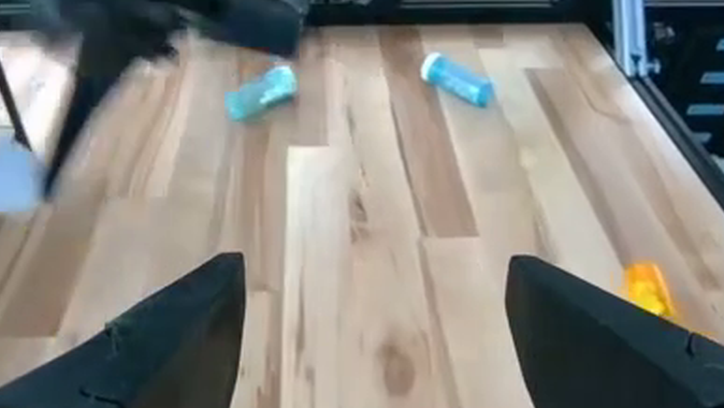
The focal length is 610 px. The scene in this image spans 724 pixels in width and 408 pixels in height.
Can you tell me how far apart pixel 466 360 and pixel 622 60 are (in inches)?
14.81

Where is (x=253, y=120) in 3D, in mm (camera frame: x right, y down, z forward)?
(-92, -70, 505)

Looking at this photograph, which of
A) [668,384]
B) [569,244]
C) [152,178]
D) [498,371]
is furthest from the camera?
[152,178]

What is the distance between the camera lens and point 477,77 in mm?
533

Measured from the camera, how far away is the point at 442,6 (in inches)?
24.86

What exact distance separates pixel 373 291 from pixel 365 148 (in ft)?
0.464

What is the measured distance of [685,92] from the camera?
27.87 inches

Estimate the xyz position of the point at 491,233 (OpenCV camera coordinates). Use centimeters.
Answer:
(8.8, 1.9, 42.2)

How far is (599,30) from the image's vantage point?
2.092 feet

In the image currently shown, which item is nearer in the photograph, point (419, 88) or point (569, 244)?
point (569, 244)

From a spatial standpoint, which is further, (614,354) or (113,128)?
(113,128)

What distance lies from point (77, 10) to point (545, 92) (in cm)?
43.9

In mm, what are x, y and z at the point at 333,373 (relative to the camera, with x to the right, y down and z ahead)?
(-16, 93, 339)

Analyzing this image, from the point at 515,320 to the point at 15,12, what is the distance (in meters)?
0.666

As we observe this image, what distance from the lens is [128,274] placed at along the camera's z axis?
383mm

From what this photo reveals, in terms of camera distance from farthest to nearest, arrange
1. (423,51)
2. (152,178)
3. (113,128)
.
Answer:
(423,51), (113,128), (152,178)

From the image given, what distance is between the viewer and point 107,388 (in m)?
0.060

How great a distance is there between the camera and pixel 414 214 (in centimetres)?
43.2

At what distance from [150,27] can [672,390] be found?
0.665 feet

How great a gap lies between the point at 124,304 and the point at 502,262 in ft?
0.789

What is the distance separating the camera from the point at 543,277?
0.097 meters

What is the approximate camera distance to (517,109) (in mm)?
529

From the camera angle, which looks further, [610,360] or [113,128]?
[113,128]
